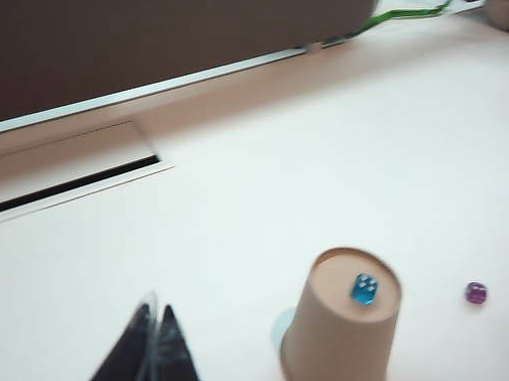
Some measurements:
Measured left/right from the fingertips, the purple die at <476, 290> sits 22.2 cm to the right.
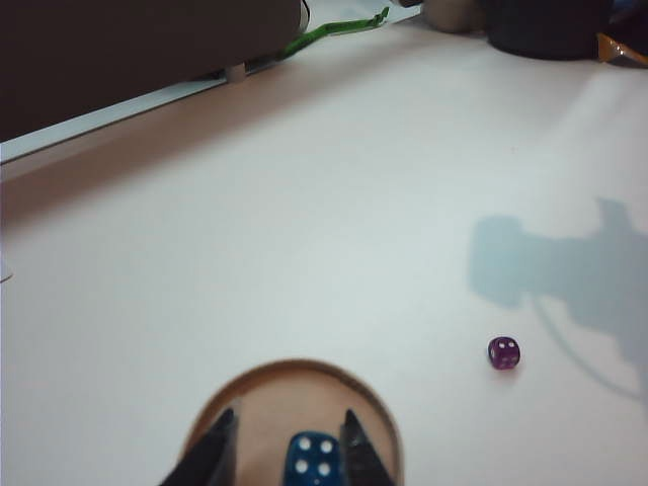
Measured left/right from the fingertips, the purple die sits 9.3 cm to the right.
